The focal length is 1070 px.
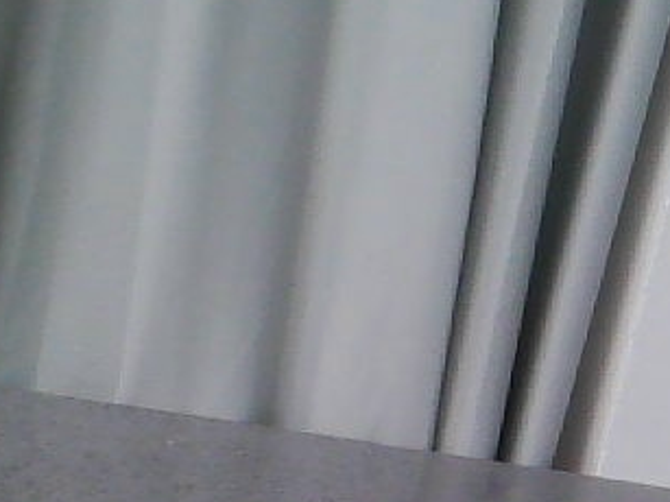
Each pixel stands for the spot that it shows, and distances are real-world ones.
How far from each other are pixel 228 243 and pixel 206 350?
3.18 inches

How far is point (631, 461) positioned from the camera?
0.816m

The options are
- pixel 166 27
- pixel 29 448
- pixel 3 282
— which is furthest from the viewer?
pixel 3 282

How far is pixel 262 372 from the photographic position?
2.632 feet

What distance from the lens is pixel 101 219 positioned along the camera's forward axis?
79.0 centimetres

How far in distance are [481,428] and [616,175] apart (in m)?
0.218

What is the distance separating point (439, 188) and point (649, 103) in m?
0.174

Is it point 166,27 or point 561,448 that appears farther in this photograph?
point 561,448

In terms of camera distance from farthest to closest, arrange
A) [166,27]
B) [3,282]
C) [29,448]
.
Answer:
[3,282], [166,27], [29,448]

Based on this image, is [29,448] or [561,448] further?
[561,448]

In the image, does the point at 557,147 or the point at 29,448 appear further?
the point at 557,147

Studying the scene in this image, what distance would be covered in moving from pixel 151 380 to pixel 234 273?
99mm

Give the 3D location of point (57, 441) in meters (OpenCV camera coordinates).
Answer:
(-0.174, 0.122, 0.699)

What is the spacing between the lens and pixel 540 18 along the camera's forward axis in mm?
759

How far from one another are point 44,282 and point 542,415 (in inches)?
15.03

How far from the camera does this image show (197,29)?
0.748 metres

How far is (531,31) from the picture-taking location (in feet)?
2.499

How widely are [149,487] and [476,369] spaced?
0.876ft

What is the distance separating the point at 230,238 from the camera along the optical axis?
77.9cm

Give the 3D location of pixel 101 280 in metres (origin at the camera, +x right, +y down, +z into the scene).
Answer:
(-0.166, 0.022, 0.797)

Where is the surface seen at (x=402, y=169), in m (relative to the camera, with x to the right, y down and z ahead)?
(0.049, -0.059, 0.772)

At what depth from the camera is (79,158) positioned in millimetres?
786

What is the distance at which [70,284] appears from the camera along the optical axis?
0.800 meters
